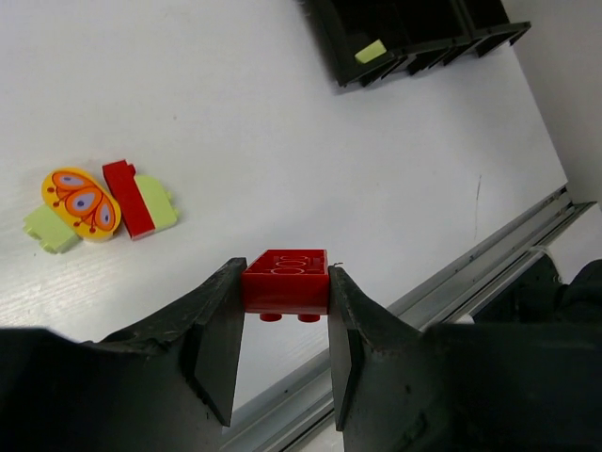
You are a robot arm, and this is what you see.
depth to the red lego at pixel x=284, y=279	5.2 in
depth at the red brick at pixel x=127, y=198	11.9 in
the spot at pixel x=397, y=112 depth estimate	19.3 in
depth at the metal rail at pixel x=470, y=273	20.5 in
